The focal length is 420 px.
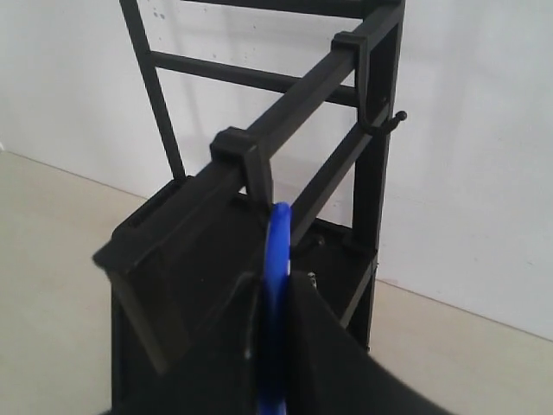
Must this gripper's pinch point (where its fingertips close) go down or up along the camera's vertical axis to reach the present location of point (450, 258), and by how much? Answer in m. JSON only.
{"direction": "down", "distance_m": 0.045}

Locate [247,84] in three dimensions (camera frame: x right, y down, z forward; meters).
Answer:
(-0.021, -0.082, 0.331)

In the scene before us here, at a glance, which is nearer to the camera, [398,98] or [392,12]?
[392,12]

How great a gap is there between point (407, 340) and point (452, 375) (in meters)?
0.057

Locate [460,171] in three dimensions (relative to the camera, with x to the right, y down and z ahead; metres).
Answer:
(0.177, -0.017, 0.408)

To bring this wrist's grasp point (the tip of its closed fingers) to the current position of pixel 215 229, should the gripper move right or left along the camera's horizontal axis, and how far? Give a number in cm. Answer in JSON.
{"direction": "left", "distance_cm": 5.8}

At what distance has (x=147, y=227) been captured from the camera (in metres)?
0.116

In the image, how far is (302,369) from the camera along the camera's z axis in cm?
7.2

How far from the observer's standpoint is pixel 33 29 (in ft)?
2.009

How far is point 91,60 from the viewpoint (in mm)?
591

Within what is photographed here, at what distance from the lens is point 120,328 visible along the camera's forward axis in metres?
0.333

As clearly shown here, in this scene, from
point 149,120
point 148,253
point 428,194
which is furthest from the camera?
point 149,120

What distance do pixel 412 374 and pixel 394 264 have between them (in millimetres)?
126

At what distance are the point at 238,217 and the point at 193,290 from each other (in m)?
0.093

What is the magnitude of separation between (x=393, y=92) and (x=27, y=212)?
70.2 cm

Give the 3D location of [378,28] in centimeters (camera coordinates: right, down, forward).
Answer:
(5.2, -8.2, 21.8)

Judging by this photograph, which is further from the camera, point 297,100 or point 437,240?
point 437,240

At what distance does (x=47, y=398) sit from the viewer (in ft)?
1.589

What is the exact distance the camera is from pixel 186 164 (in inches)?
24.52

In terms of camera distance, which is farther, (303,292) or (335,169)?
(335,169)

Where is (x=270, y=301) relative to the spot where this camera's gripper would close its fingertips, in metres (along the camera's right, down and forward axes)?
(0.000, -0.006, -0.021)

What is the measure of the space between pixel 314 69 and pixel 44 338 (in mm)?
533

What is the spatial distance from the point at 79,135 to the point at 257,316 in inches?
28.65

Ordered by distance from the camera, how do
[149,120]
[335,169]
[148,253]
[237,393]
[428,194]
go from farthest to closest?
[149,120]
[428,194]
[335,169]
[148,253]
[237,393]

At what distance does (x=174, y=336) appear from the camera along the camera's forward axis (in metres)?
0.130

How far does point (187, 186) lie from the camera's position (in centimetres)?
13.1

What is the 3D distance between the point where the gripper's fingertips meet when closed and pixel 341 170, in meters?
0.126
